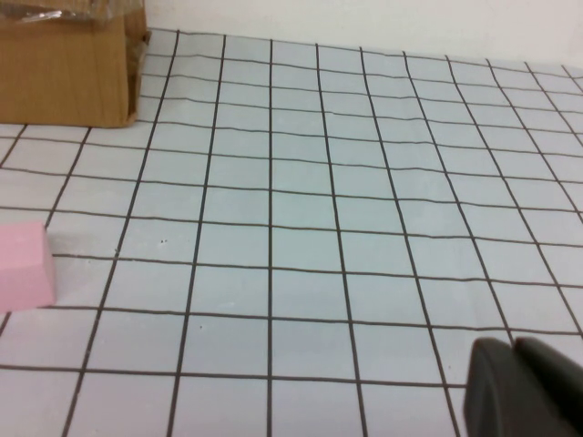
- depth gap the surface at [365, 86] vs the surface at [315, 137]: 7.5 centimetres
- distance camera to the surface at [435, 177]: 45.4 centimetres
- the surface at [404, 170] z-depth: 45.5 centimetres
- camera proximity the surface at [32, 55] vs the surface at [333, 148]: the surface at [32, 55]
- distance from camera to the surface at [283, 331]: 32.3 centimetres
